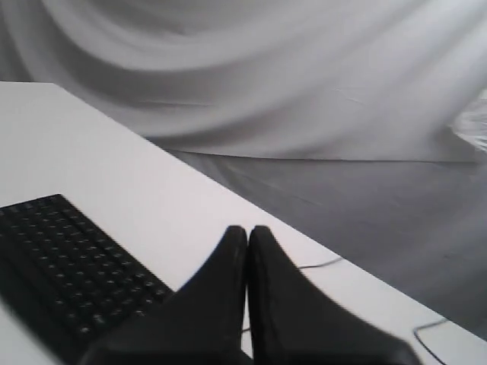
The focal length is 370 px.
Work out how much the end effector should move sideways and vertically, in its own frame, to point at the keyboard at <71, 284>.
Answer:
19.7 cm to the left, 20.7 cm down
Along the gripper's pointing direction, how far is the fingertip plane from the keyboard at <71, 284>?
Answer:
26.6 cm
